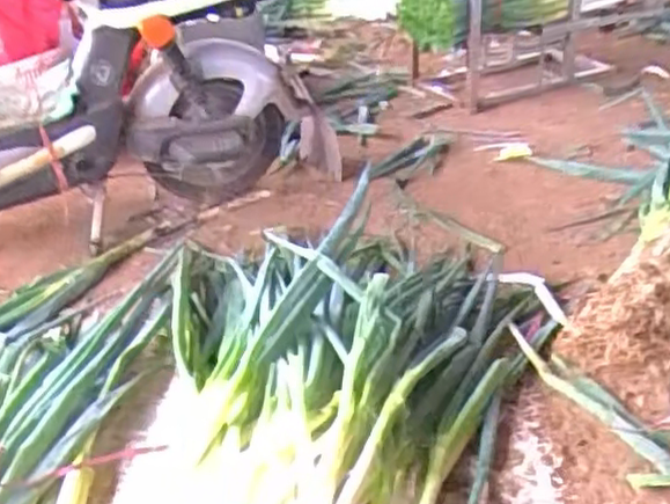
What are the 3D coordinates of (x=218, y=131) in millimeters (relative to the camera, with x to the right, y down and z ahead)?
(-286, -290, 1926)

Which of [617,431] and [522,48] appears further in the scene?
[522,48]

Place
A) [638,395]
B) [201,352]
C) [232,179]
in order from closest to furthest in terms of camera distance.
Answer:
[638,395]
[201,352]
[232,179]

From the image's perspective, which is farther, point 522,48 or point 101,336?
point 522,48

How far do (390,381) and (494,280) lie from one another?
475 millimetres

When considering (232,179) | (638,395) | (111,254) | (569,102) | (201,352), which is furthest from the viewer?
(569,102)

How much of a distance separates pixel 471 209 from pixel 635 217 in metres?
0.377

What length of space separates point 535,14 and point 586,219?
3.585ft

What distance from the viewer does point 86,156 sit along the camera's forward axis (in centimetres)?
185.7

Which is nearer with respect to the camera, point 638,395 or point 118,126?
point 638,395

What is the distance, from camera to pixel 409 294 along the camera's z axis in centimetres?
134.8

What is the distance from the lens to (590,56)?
9.129ft

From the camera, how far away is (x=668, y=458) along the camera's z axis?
1.029 meters

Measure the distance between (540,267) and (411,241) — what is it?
258mm

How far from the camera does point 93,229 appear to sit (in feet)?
6.104

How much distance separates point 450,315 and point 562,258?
0.372 metres

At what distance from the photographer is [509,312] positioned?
1.349 metres

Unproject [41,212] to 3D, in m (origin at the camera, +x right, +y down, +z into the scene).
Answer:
(-0.725, -0.099, 1.894)

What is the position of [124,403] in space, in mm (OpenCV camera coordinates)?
(-342, 246, 1242)

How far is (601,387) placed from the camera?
116.4 cm

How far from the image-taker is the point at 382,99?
8.775 ft

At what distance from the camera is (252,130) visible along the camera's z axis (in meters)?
2.096

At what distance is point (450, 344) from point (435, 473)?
0.791 feet
